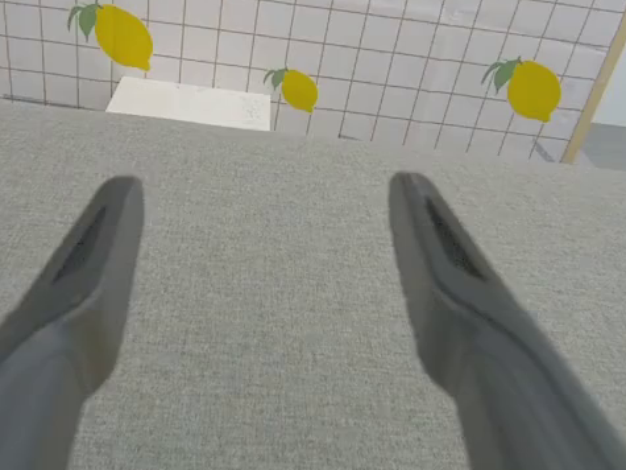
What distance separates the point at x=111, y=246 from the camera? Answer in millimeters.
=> 90
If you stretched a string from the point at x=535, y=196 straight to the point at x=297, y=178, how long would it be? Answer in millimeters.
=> 147
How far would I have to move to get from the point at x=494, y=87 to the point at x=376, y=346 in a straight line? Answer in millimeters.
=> 755
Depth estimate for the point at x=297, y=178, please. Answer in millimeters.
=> 370
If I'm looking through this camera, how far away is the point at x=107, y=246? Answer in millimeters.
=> 89
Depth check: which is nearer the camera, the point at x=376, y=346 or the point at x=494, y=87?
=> point at x=376, y=346
